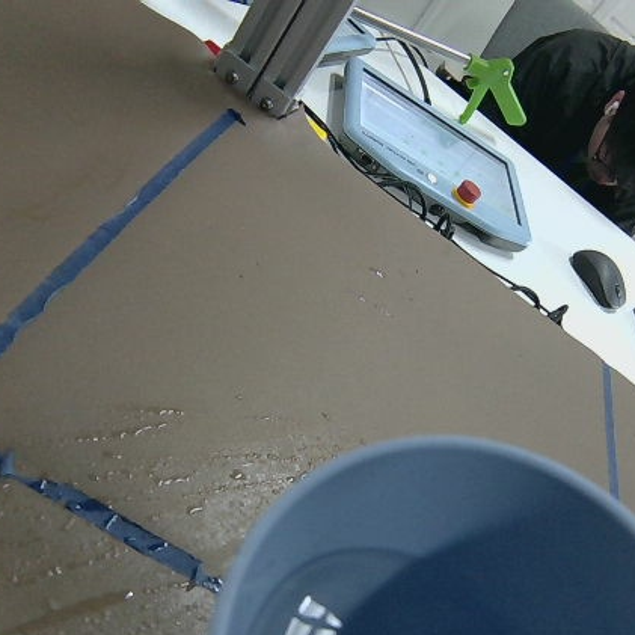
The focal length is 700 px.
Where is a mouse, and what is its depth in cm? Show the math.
Location: (595, 267)
Edge pixels: (583, 251), (622, 305)
Apparent span = √((622 - 583)² + (305 - 251)²) = 67 px
Real span ≈ 9.8 cm
Distance = focal length · real span / apparent span = 700 · 9.8 / 67 = 102.4 cm
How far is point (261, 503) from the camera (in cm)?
33.9
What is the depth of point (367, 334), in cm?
46.9
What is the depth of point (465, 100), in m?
1.19
